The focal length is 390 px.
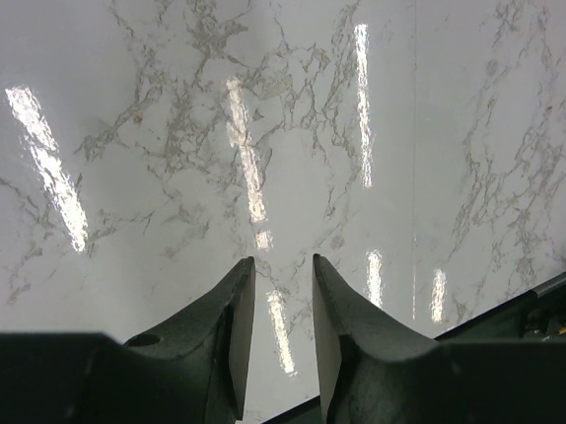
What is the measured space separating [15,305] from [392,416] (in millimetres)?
260

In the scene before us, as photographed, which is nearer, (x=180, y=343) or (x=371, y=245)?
(x=180, y=343)

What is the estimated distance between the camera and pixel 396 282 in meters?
0.37

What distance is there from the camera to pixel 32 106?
0.20 meters

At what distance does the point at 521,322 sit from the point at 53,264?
526mm

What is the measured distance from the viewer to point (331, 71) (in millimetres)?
262

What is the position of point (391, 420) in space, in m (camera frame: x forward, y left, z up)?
(0.047, -0.014, -0.026)

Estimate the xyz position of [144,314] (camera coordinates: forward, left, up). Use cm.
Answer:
(27.3, 9.8, -7.2)

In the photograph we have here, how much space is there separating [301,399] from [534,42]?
38.8 centimetres

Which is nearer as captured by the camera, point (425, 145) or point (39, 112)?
point (39, 112)

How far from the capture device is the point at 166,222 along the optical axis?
0.25 meters

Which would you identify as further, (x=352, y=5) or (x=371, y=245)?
(x=371, y=245)

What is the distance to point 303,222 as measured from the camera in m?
0.30

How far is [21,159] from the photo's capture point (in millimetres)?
208

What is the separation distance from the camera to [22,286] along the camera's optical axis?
0.762 feet

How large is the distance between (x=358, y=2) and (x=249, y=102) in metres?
0.10

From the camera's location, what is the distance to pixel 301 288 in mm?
323

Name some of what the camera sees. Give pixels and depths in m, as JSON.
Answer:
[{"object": "bare marble table", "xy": [261, 106], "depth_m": 0.252}]
